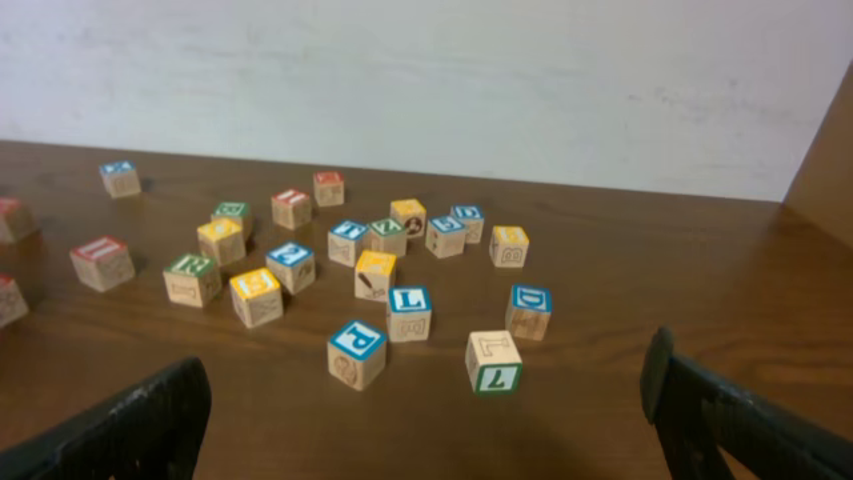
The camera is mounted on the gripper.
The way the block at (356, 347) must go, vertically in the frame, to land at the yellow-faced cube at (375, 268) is up.
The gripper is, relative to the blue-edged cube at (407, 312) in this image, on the right.
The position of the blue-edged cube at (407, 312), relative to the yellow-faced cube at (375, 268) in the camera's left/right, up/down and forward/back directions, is 2.8 cm to the right, 2.9 cm down and 4.4 cm back.
